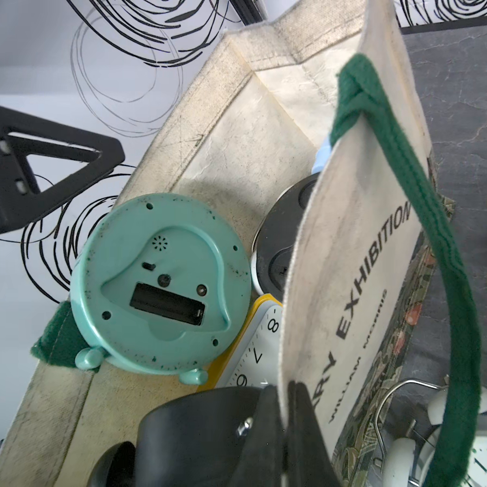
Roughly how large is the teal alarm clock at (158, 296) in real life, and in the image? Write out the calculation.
Physical span ≈ 12.1 cm
Endpoints: (148, 373), (173, 194)
Span in the image = √((173 - 148)² + (373 - 194)²) = 181 px
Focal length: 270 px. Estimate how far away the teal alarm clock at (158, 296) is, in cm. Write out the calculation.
Distance = focal length · physical span / span in the image = 270 · 12.1 / 181 = 18.0 cm
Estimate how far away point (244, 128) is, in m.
0.240
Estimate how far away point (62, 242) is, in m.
0.527
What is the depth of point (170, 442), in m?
0.128
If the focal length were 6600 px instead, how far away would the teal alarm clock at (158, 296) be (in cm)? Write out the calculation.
Distance = focal length · physical span / span in the image = 6600 · 12.1 / 181 = 441.2 cm
